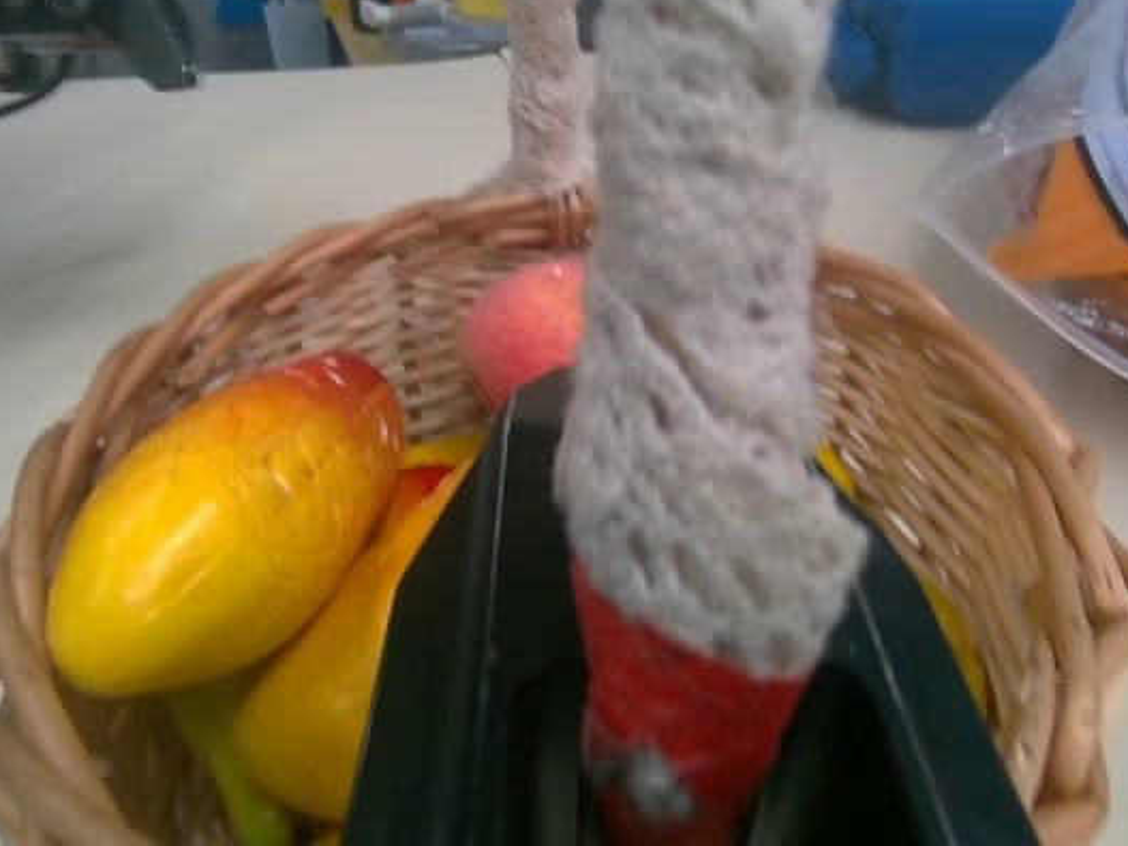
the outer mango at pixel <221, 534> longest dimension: 75mm
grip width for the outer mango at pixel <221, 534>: 40mm
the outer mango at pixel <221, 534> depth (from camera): 130mm
